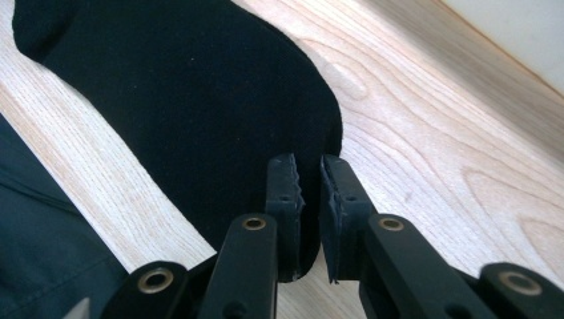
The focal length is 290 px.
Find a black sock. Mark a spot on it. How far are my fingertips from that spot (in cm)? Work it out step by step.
Where the fingertips would meet: pixel (304, 176), depth ~ 11.2 cm
Black sock: pixel (210, 93), depth ~ 12.7 cm
Ahead = object depth - fingertip depth = 12.7 - 11.2 = 1.5 cm
Right of the fingertips ~ -4.0 cm
Down from the fingertips ~ -3.5 cm
Total distance = sqrt(ahead**2 + right**2 + down**2) = sqrt(1.5**2 + (-4.0)**2 + (-3.5)**2) = 5.5 cm
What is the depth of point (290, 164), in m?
0.092
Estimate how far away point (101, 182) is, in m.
0.137
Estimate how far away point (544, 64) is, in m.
0.119
